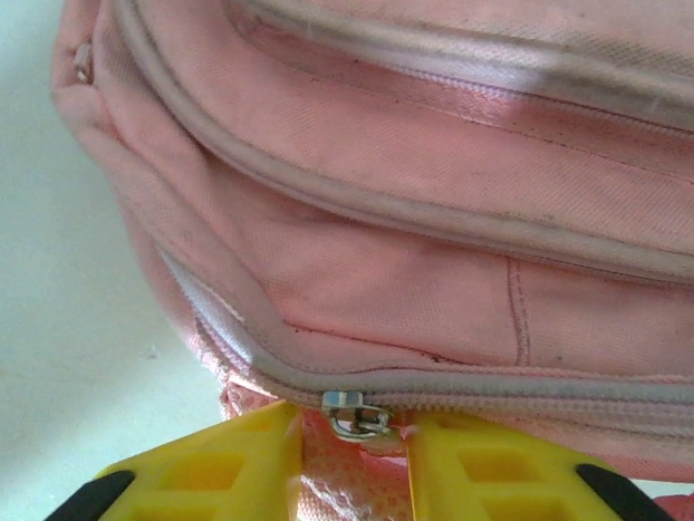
When point <431, 234> and point <84, 287> are compared by camera distance, the farther is point <84, 287>.
The 3D distance between point <490, 474> and point <9, 65> comes to 19.8 cm.
In camera coordinates, point <645, 160> has a depth of 9.3 cm.
The camera's distance to point <9, 65> comes out to 15.6 cm.
